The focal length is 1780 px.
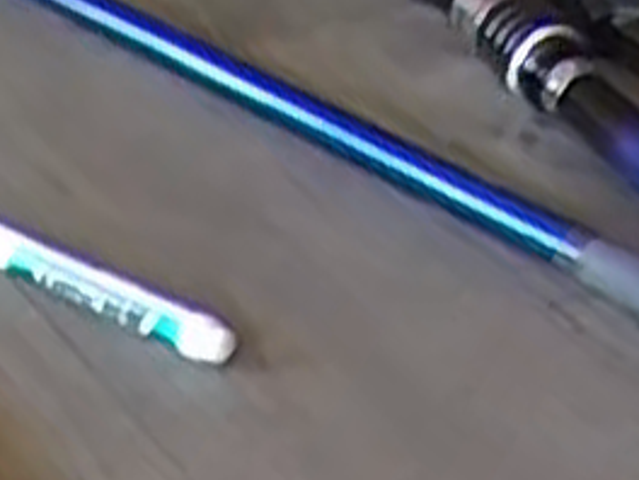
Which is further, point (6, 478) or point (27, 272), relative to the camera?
point (27, 272)

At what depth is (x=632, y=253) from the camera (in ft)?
1.69

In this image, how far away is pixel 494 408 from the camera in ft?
1.52

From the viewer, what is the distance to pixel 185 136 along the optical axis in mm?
576

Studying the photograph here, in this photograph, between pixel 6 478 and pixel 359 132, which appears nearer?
pixel 6 478

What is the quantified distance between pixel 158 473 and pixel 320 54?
23.6 centimetres

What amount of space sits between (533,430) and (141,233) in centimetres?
13.8

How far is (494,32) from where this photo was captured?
2.023 feet

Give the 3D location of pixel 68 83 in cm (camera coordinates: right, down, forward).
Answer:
(-8.4, -5.3, 60.9)

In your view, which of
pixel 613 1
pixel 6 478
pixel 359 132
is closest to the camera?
pixel 6 478

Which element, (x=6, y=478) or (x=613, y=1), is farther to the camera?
(x=613, y=1)

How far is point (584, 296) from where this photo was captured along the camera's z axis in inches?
19.65

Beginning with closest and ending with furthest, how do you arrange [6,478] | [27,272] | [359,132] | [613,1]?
[6,478] → [27,272] → [359,132] → [613,1]

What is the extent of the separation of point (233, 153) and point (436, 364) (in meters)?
0.12

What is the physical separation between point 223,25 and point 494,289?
0.648 ft

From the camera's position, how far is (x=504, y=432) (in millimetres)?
454

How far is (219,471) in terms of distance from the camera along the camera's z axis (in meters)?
0.43

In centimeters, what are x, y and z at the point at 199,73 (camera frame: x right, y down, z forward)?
(-4.0, -5.6, 60.6)

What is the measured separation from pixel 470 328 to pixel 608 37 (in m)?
0.18

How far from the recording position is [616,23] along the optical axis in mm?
629

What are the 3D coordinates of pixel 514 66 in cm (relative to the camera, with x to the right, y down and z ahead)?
(6.6, -5.9, 60.4)

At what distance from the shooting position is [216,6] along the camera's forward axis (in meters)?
0.67

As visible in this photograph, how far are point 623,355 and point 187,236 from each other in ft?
0.44
